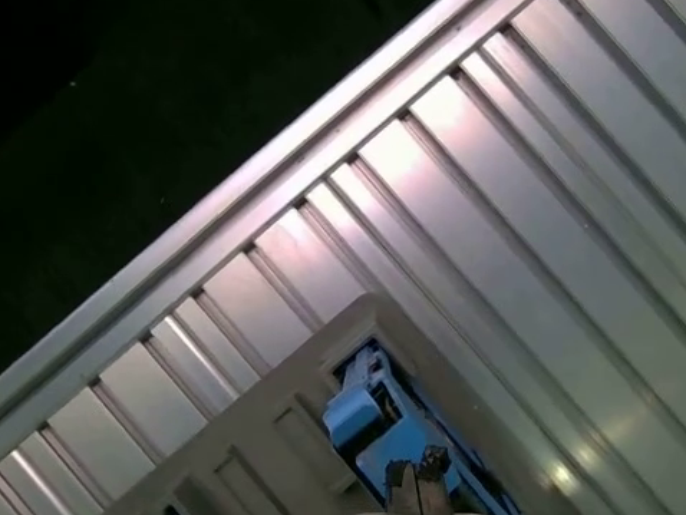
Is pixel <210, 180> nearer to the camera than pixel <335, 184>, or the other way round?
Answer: Between pixel <335, 184> and pixel <210, 180>, the lens is nearest to pixel <335, 184>.
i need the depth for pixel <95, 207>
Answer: From where the picture was taken, pixel <95, 207> is about 1170 mm away.
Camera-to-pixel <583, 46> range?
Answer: In this image, the depth of pixel <583, 46> is roughly 323 mm.
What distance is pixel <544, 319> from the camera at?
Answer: Pixel <544, 319> has a depth from the camera of 323 mm.
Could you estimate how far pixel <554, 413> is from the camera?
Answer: The estimated depth of pixel <554, 413> from the camera is 322 mm.
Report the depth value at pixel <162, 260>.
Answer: The distance between the lens and pixel <162, 260> is 335 mm.
